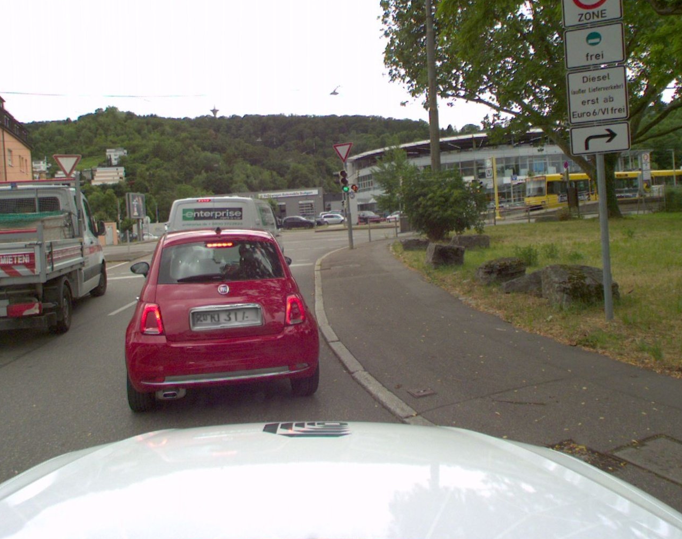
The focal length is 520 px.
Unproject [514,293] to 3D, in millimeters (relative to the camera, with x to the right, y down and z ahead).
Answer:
(2593, 333, 8218)

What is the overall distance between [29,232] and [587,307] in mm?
8042

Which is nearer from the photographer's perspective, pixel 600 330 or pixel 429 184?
pixel 600 330

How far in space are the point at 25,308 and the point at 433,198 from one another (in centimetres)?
1387

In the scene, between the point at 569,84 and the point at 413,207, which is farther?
the point at 413,207

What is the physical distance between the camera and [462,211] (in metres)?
18.6

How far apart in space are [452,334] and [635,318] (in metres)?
2.00

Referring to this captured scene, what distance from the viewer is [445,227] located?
755 inches

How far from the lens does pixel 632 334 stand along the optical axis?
5.73 m

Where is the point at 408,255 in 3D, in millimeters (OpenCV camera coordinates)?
(1828, -425, 14730)

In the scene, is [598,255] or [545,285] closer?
[545,285]

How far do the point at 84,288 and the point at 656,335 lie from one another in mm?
8445

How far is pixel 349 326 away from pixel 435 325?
3.65ft

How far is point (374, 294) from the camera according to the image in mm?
9317

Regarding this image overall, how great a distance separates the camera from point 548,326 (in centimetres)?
639

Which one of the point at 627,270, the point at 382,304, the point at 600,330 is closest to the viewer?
the point at 600,330

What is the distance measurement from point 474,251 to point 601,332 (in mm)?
9257

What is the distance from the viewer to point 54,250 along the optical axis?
21.4 ft

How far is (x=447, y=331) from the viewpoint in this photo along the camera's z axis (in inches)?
256

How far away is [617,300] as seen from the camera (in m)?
6.82

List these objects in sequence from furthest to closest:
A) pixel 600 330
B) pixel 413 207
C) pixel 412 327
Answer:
1. pixel 413 207
2. pixel 412 327
3. pixel 600 330

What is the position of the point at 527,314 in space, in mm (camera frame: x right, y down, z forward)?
(2332, 548, 6893)

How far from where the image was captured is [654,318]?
6.10 m
